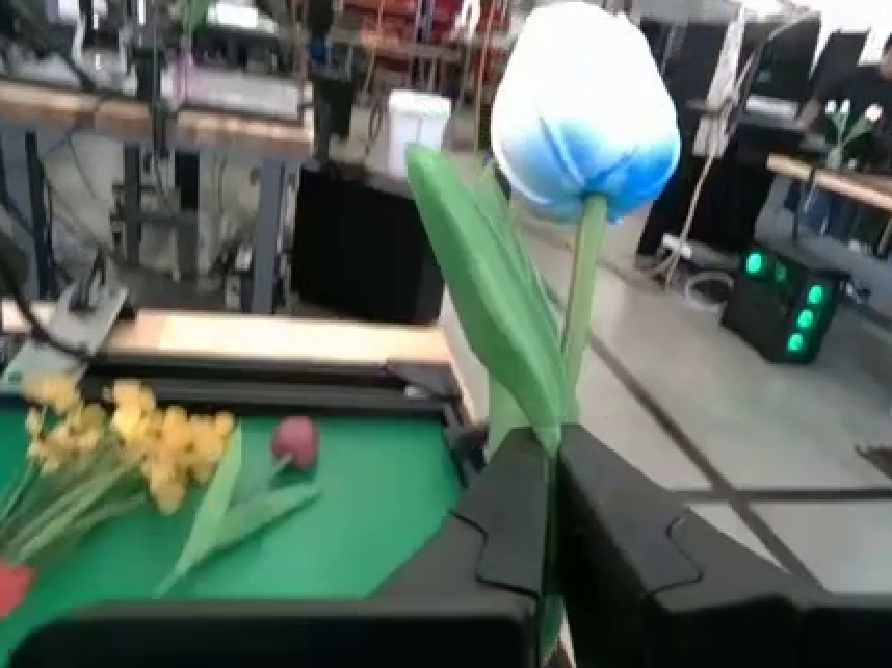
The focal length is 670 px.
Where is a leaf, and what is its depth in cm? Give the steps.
Location: (204, 535)
Edges: (182, 577), (243, 445)
Apparent span = sqrt((243 - 182)^2 + (577 - 445)^2) = 145 px
Real span ≈ 8.9 cm
Distance = focal length * real span / apparent span = 670 * 8.9 / 145 = 41.1 cm
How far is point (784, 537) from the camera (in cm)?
189.0
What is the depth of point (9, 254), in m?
0.451
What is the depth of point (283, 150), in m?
1.636
